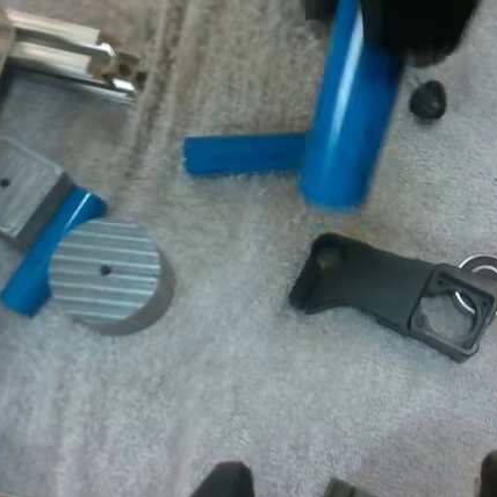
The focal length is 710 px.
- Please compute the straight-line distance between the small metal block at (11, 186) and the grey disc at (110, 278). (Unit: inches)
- I'd say 2.6 inches.
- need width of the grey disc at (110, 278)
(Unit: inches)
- Approximately 2.2 inches.
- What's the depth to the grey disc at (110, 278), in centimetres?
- About 31.7 centimetres from the camera.
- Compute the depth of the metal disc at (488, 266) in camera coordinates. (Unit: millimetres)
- 344 millimetres, roughly.
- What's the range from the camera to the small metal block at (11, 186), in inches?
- That's 12.9 inches.
